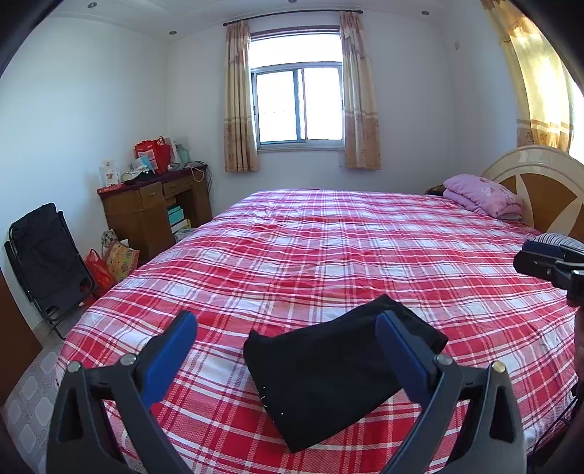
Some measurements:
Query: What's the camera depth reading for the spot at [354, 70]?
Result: 1.60 m
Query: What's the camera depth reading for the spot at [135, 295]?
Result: 0.42 m
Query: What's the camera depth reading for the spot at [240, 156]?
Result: 2.21 m
